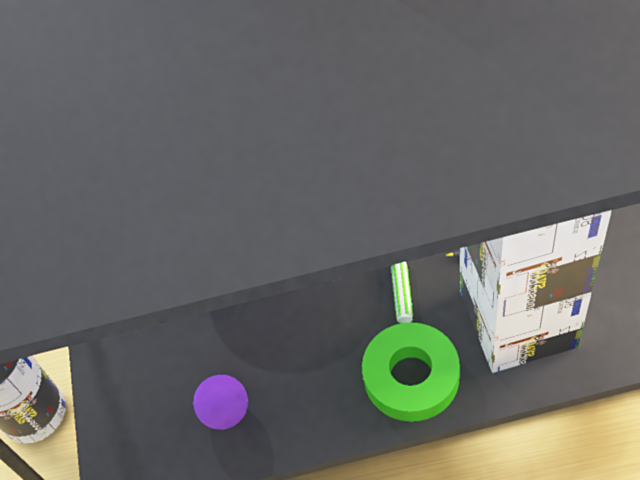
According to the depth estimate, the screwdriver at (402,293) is 763 mm from the camera.
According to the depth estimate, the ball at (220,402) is 703 mm from the camera.
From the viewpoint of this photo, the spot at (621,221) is 789 mm away.
